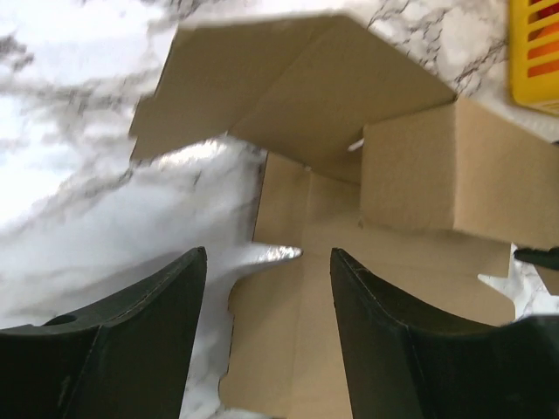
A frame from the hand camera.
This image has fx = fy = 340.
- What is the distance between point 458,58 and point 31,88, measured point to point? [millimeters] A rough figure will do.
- 277 millimetres
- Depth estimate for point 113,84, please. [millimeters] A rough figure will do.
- 148 millimetres
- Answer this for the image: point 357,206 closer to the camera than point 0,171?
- Nope
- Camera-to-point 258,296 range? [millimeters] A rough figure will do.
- 180 millimetres
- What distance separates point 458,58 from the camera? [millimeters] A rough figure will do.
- 262 millimetres
